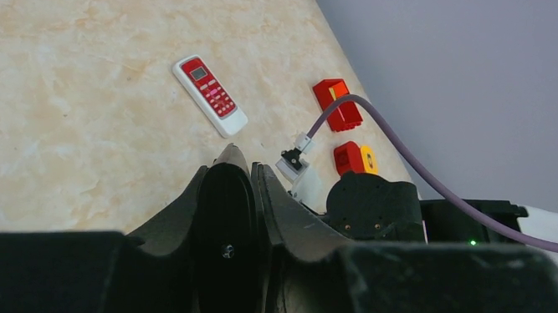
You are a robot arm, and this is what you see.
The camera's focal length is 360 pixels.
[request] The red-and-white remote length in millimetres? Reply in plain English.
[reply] It measures roughly 133 millimeters.
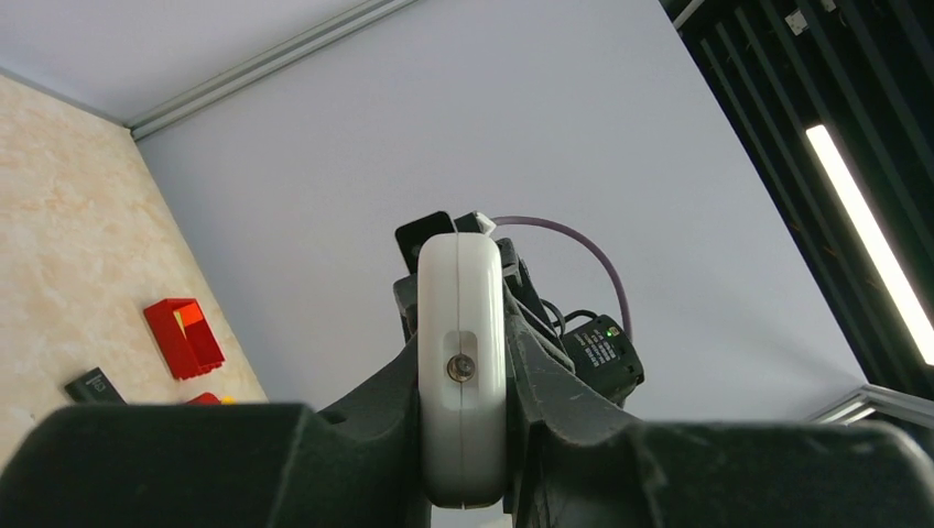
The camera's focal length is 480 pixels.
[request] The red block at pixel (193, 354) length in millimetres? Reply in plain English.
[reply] It measures roughly 105 millimeters.
